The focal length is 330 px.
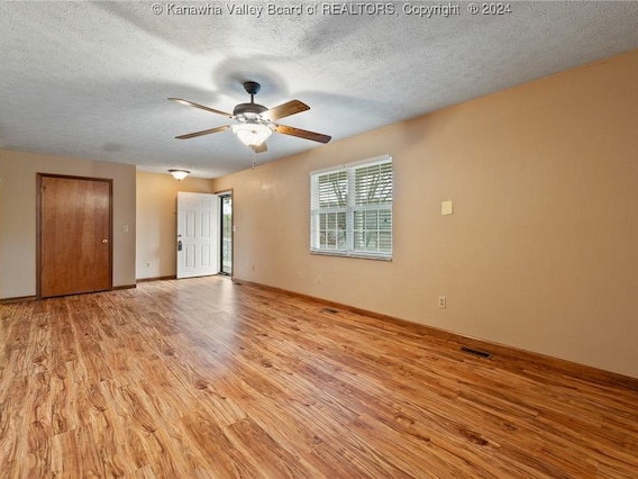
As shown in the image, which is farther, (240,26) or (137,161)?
(137,161)

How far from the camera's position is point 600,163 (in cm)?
244

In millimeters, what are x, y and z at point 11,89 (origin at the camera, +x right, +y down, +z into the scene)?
(-2744, -1344, 3047)

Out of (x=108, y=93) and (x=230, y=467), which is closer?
(x=230, y=467)

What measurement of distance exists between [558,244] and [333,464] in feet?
8.03

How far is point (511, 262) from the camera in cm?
294

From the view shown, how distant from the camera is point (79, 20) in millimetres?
2042

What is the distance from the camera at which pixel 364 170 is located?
441 centimetres

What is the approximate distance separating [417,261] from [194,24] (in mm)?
2979

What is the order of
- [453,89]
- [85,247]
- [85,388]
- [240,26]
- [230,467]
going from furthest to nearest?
[85,247] → [453,89] → [85,388] → [240,26] → [230,467]

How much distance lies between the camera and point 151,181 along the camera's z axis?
289 inches

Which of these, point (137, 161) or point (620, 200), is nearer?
point (620, 200)

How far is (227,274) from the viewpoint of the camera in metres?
8.04

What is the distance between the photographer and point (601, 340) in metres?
2.45

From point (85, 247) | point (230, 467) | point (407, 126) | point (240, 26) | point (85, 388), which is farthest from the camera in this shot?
point (85, 247)

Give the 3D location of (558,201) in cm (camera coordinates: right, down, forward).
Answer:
(200, -31, 265)

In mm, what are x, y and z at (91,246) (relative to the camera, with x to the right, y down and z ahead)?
(-4073, 131, 6058)

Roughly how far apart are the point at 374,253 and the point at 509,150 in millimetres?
1954

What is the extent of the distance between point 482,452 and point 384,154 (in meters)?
3.22

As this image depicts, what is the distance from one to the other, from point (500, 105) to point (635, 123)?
1012 mm

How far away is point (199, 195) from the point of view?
7.76 m

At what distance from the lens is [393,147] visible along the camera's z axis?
3.96m

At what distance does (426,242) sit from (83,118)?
4105 mm
